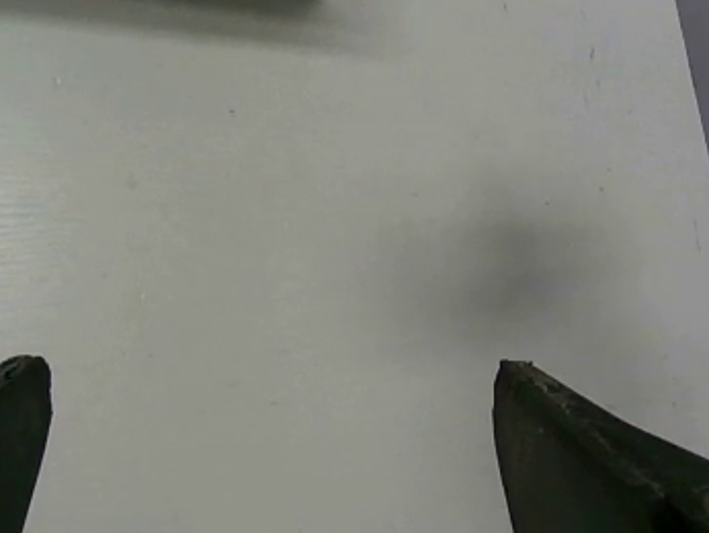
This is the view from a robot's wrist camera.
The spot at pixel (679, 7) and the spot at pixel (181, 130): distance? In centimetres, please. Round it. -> 61 centimetres
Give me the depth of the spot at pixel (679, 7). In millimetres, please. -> 798 millimetres
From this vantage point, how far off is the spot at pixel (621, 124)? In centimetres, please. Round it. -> 65 centimetres
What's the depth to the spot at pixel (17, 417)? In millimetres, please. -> 129 millimetres
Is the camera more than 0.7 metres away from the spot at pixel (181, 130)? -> No
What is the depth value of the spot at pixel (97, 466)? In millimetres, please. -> 320 millimetres
